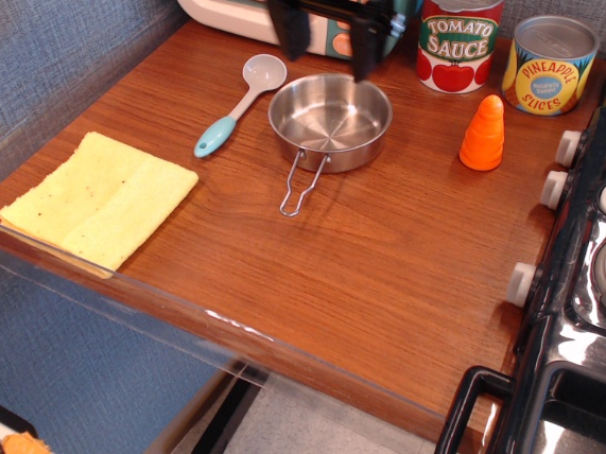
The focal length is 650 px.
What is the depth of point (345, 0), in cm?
39.1
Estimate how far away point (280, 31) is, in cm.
41.8
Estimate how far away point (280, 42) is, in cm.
42.8
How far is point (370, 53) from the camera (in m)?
0.386
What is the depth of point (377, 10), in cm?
37.0
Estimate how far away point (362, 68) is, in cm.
39.8
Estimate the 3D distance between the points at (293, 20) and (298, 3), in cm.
1.8
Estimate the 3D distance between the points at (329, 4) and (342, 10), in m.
0.009
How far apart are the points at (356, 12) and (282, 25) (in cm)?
5.5
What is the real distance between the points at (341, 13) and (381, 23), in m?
0.028
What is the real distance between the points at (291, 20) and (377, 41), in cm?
6.6
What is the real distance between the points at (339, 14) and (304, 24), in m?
0.046
